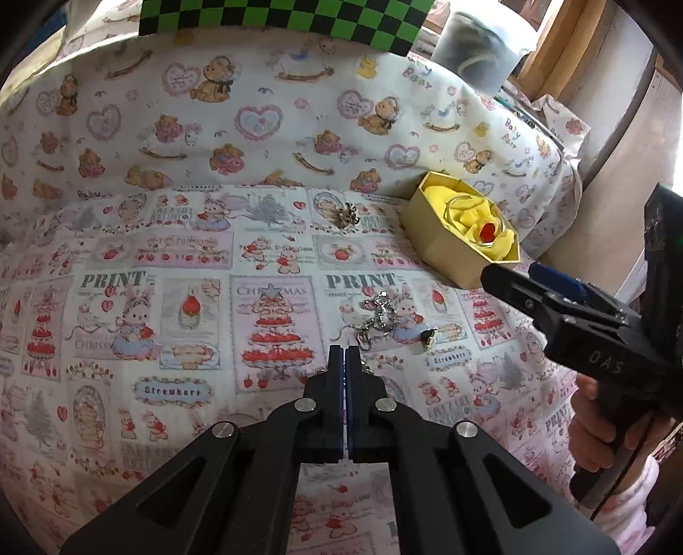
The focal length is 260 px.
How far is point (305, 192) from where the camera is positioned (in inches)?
8.62

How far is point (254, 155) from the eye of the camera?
0.188 metres

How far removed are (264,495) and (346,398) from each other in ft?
0.153

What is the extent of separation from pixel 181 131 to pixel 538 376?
36.0 centimetres

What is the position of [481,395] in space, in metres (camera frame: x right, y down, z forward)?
(0.100, 0.079, 0.155)

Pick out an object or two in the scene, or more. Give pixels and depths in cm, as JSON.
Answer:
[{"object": "gold octagonal box", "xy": [459, 239], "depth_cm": 18.6}, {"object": "printed patchwork cloth", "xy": [192, 299], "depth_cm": 13.6}, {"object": "tiny dark bead", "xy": [429, 337], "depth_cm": 16.7}]

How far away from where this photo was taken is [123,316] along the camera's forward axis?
0.113 metres

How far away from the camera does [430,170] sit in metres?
0.237

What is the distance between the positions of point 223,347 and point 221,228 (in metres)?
0.089

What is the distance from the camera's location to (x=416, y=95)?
0.163m

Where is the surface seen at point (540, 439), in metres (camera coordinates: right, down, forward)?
(0.169, 0.129, 0.142)

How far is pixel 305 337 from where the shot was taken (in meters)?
0.149

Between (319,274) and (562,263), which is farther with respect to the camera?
(562,263)

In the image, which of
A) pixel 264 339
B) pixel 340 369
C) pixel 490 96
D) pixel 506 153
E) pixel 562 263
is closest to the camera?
pixel 340 369

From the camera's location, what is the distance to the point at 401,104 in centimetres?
17.0

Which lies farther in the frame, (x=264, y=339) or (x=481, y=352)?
(x=481, y=352)

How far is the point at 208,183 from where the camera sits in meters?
0.193

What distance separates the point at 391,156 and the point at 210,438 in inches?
9.36
